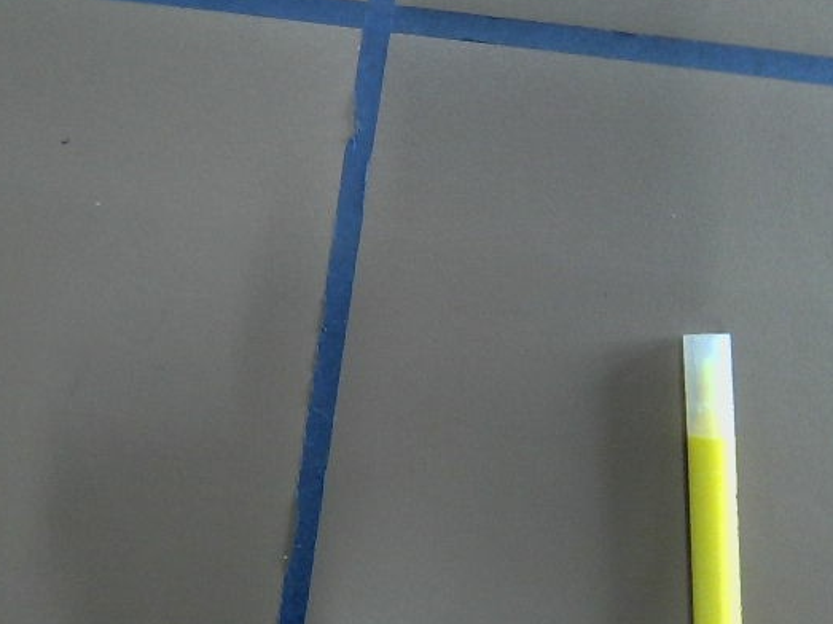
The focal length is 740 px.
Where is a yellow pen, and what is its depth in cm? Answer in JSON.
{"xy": [711, 526], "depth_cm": 26.2}
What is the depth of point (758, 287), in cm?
26.6
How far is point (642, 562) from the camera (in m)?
0.267
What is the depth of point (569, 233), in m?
0.269
